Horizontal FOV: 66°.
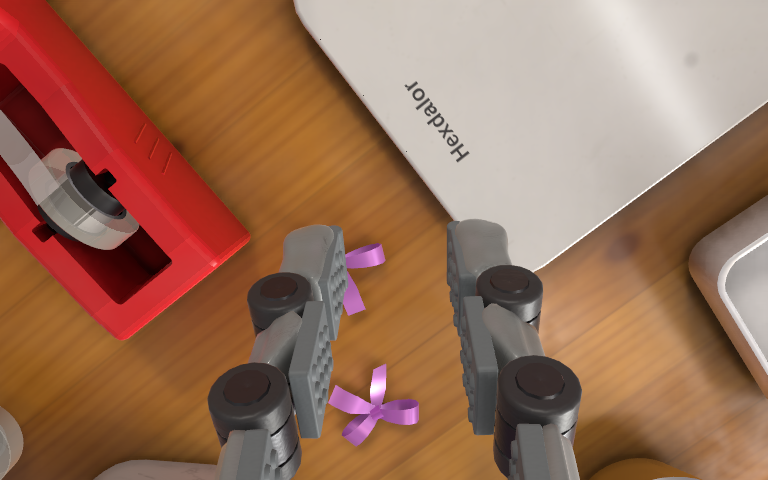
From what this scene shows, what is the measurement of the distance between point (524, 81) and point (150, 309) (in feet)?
0.595

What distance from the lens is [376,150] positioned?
27.3 cm

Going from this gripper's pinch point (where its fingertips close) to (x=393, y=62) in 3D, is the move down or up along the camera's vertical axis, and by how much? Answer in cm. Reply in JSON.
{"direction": "up", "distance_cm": 8.5}

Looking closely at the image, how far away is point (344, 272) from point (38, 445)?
0.254 m

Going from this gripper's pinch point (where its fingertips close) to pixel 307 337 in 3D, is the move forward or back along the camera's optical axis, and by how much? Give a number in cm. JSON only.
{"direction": "back", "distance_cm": 2.5}

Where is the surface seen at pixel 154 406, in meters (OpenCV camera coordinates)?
(-0.117, 0.085, 0.299)

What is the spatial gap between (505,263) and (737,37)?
0.203 metres

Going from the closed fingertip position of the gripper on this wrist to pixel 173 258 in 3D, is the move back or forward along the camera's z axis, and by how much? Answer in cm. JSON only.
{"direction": "forward", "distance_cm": 9.8}

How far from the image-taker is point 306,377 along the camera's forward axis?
98 millimetres

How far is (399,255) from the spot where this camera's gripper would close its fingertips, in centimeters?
15.6

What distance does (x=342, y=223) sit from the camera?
28.1 centimetres

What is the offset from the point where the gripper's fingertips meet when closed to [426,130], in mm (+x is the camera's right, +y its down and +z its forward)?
(16, -58, 124)

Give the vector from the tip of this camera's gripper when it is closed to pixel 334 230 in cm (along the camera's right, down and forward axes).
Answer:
(-1.4, -1.3, 0.6)

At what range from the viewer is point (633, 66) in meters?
0.252

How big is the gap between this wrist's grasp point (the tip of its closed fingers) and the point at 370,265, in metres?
0.146

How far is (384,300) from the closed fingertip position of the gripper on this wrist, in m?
0.163

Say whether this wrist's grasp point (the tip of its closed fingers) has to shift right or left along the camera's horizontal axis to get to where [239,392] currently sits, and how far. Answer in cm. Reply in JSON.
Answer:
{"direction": "left", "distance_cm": 2.6}

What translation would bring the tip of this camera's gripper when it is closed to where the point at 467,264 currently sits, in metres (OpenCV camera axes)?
(0.015, -0.006, -0.009)

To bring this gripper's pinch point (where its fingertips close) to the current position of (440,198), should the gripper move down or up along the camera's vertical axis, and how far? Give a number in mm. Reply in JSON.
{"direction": "up", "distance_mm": 29}

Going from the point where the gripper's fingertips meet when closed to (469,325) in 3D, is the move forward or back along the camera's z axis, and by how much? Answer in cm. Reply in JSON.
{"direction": "back", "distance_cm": 2.4}
